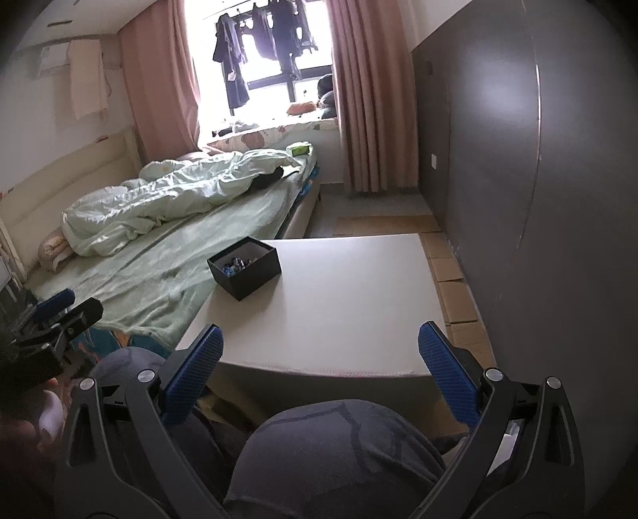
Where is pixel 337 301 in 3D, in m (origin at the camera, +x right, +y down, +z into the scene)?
(0.031, 0.079, 0.420)

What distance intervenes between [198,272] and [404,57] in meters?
1.889

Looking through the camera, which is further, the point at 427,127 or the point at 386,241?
the point at 427,127

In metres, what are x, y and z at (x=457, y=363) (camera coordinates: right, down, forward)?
(0.051, 0.040, 0.074)

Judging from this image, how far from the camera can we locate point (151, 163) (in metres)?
1.443

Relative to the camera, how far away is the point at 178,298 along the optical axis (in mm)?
471

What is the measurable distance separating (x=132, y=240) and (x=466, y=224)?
4.861ft

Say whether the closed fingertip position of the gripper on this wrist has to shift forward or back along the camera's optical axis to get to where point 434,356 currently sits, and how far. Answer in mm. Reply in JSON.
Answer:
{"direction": "back", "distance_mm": 38}

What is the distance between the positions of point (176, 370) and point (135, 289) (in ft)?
2.087

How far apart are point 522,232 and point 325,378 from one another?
2.175 ft

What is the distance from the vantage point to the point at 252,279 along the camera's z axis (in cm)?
45.9

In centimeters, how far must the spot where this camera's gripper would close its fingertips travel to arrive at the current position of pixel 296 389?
25.0

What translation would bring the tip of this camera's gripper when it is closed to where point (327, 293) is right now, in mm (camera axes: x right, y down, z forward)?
(13, 31, 312)

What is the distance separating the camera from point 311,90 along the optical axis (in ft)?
7.683

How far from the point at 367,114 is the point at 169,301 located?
1.673 metres

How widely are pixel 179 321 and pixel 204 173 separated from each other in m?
1.179

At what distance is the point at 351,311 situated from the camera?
39.4 cm

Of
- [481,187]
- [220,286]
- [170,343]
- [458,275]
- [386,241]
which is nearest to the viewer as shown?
[170,343]

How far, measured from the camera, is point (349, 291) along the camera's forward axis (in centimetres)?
43.8

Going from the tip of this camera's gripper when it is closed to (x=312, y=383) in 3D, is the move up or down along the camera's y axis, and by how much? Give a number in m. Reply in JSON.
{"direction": "down", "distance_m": 0.137}

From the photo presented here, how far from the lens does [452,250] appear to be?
1180mm

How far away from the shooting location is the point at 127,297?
49.8 cm

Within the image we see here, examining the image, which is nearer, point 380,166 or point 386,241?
point 386,241

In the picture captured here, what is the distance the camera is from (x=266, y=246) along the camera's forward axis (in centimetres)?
50.7

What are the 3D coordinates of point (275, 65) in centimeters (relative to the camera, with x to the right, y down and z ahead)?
(-50.0, -218.7, 215.9)

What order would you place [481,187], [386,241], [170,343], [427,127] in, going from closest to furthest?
1. [170,343]
2. [386,241]
3. [481,187]
4. [427,127]

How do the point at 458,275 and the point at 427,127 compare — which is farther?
the point at 427,127
